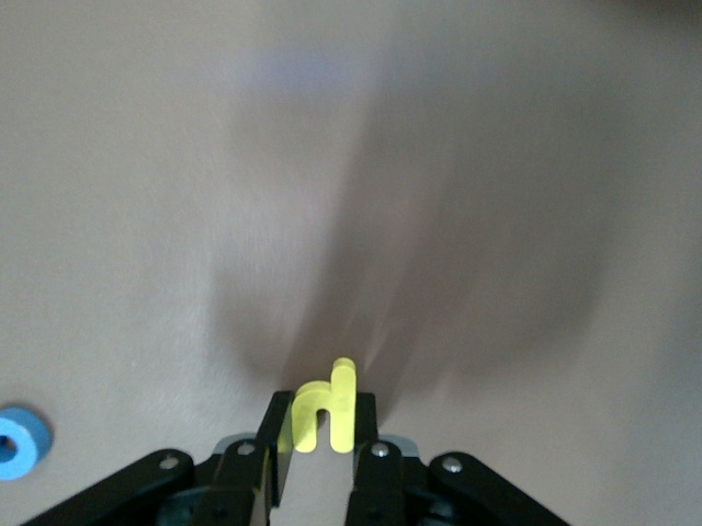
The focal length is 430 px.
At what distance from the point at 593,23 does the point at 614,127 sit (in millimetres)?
35

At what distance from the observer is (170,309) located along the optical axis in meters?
0.16

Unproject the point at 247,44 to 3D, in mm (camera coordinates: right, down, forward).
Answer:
(-36, -74, 141)

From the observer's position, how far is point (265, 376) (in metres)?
0.16

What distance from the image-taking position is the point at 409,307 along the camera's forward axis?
0.16m

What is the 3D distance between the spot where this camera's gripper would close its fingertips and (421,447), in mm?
39

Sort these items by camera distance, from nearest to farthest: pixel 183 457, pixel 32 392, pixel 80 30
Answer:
pixel 183 457, pixel 80 30, pixel 32 392

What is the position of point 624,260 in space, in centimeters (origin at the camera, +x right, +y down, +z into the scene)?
(9.8, -0.2, 15.3)

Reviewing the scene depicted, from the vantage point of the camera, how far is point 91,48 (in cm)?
14.1

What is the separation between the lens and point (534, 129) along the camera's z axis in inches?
5.73

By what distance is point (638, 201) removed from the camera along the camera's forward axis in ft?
0.49

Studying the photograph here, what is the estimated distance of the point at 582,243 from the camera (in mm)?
152

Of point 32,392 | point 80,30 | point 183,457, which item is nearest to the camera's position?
point 183,457

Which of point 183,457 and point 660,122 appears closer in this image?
point 183,457

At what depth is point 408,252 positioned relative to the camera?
0.15 meters

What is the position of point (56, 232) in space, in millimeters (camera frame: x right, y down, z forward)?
(-107, -11, 151)

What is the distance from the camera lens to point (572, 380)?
160 mm

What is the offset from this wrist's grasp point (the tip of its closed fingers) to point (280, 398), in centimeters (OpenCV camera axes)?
(-1.5, -1.2, -1.3)

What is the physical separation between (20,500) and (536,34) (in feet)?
0.85

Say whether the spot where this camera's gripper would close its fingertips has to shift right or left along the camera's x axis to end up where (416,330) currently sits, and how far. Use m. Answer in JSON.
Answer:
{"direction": "right", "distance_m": 0.034}

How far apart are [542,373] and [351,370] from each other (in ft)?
0.24

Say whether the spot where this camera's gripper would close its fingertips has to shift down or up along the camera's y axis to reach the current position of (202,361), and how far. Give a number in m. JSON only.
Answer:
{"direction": "up", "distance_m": 0.023}

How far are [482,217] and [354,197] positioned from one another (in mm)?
46

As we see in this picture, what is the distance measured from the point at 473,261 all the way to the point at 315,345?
0.215 feet

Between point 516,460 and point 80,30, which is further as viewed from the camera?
point 516,460

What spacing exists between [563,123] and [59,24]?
0.17 metres

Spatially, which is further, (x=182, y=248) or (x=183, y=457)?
(x=182, y=248)
